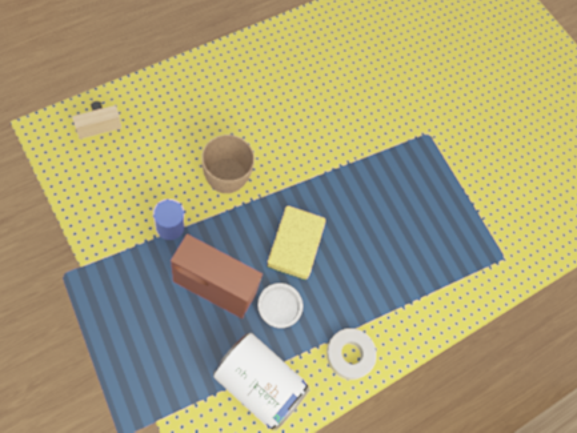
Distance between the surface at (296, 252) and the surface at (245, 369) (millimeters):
195 millimetres
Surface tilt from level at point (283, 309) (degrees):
0°
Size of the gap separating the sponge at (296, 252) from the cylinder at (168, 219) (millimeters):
133 millimetres
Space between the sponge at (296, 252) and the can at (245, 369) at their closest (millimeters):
108 millimetres
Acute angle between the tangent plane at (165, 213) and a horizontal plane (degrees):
0°
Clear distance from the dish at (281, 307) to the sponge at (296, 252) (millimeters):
20 millimetres
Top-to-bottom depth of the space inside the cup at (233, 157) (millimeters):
60 millimetres
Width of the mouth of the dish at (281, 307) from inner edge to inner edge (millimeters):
55 millimetres
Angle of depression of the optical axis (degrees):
67°
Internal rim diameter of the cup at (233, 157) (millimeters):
73 millimetres
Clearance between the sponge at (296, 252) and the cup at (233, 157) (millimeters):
70 millimetres
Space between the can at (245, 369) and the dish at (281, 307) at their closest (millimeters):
35 millimetres
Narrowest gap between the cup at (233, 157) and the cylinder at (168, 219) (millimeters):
58 millimetres
